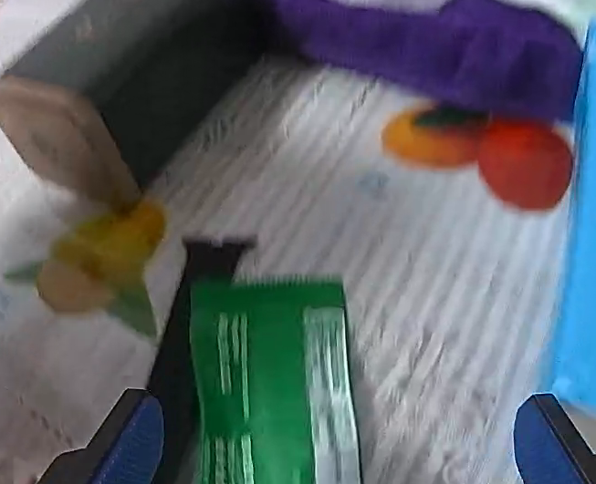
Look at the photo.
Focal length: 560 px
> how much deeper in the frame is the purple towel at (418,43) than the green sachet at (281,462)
2.9 inches
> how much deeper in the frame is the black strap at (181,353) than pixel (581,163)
1.7 inches
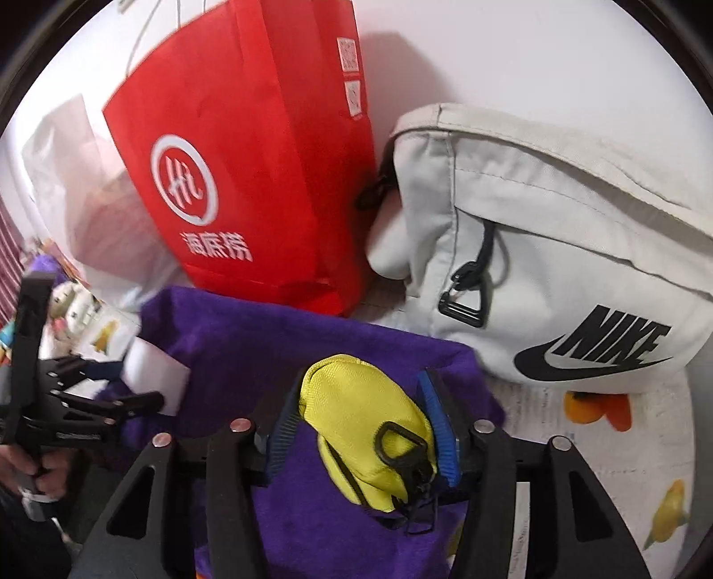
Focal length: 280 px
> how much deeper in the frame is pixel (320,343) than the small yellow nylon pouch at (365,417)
5.0 inches
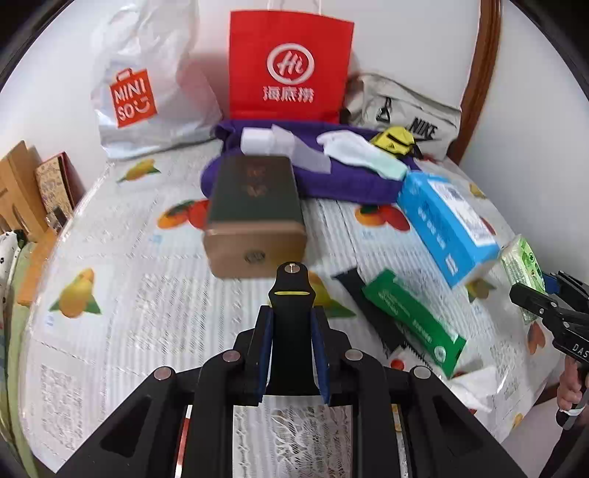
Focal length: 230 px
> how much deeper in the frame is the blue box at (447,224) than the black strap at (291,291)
3.1 inches
